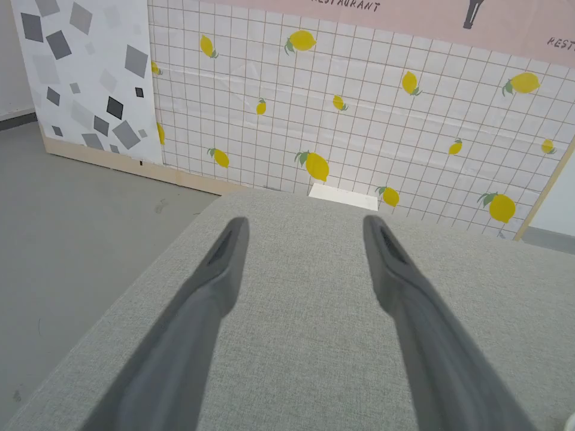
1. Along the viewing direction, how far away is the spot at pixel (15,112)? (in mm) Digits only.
1325
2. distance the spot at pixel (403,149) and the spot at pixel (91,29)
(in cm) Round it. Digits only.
100
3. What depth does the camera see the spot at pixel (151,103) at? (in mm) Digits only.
942
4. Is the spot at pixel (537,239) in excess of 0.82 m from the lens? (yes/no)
Yes
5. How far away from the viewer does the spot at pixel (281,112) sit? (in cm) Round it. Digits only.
87
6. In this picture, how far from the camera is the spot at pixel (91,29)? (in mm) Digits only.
861
